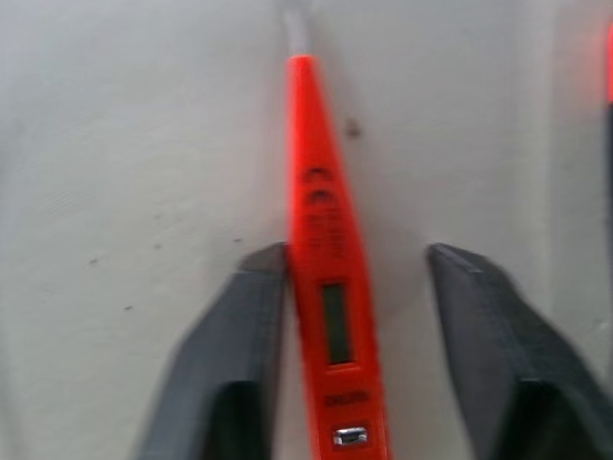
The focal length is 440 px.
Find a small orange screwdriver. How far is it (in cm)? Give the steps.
Position in the image: (327, 302)
Edges: (290, 240), (358, 232)
Size in the image = √((358 - 290)² + (240 - 232)²) = 68 px
True size ≈ 1.5 cm
Distance = focal length · true size / size in the image = 440 · 1.5 / 68 = 9.7 cm
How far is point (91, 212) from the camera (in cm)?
10.0
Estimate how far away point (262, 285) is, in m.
0.085
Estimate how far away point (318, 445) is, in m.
0.095
